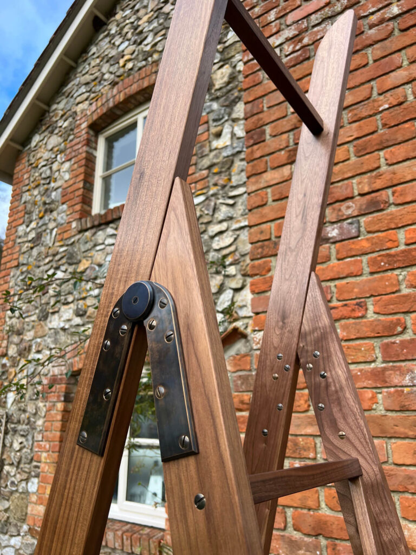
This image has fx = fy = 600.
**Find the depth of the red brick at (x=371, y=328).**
184.6 cm.

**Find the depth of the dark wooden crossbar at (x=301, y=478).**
115.8 cm.

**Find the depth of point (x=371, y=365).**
182.7 cm.

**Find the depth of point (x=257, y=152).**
224.3 cm.

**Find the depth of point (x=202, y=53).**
114.4 cm.

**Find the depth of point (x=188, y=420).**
102.8 cm.

